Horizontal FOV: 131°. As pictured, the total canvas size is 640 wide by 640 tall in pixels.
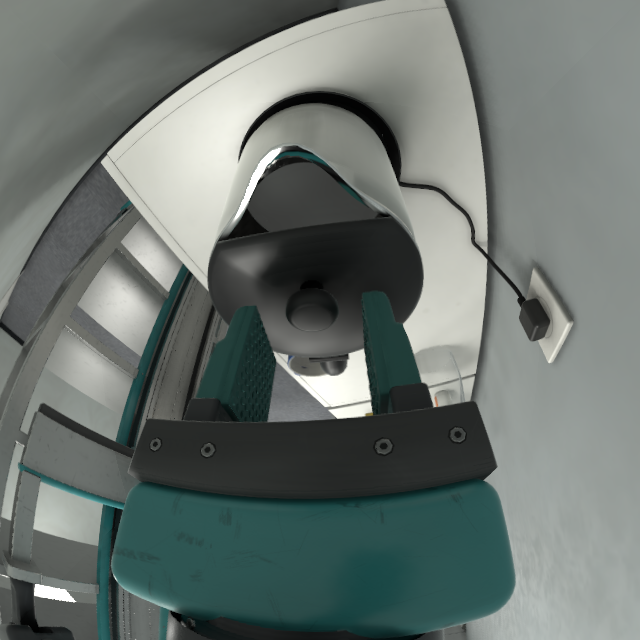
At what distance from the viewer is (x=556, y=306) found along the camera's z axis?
216mm

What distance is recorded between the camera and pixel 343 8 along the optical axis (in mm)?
457

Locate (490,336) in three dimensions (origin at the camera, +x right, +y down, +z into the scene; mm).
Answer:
(360, 35, 516)

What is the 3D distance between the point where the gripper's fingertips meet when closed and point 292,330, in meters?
0.03

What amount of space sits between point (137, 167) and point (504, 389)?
727 millimetres

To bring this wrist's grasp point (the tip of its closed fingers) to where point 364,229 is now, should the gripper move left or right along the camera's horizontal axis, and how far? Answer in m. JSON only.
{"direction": "right", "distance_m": 0.022}

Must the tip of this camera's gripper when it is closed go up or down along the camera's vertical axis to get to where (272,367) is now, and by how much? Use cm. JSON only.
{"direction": "down", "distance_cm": 1.9}

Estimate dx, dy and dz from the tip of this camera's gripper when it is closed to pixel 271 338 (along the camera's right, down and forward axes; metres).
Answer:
(-0.027, 0.006, 0.037)

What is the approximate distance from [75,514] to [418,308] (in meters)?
4.33

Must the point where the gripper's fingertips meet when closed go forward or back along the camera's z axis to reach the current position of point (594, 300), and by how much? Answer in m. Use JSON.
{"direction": "forward", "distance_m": 0.025}

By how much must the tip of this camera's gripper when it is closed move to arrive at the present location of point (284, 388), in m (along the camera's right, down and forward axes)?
(-0.332, 0.640, 2.438)

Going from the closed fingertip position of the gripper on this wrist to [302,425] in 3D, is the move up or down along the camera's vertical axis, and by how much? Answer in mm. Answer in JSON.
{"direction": "down", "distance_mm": 21}

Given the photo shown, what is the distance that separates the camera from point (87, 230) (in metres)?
1.17

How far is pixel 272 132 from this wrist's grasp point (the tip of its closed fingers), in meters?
0.15

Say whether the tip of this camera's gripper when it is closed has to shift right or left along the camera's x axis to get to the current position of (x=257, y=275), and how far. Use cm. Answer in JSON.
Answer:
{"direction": "left", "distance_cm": 2.7}

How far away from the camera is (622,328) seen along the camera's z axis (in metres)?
0.12

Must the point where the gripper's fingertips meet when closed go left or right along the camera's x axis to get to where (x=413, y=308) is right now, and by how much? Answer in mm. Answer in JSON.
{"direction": "right", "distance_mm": 57}

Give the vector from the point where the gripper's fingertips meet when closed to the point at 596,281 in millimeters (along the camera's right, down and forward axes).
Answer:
(229, -36, 17)

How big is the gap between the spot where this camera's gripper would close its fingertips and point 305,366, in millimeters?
349

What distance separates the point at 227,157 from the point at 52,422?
0.49m
